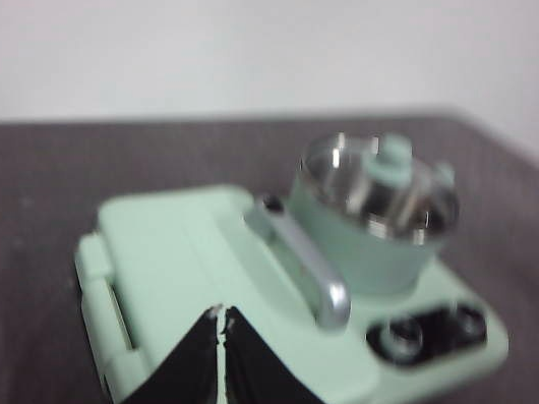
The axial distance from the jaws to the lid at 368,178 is 12.5 inches.
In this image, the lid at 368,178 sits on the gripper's right.
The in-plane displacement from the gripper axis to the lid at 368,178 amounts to 5.5 inches to the right and 2.1 inches down.
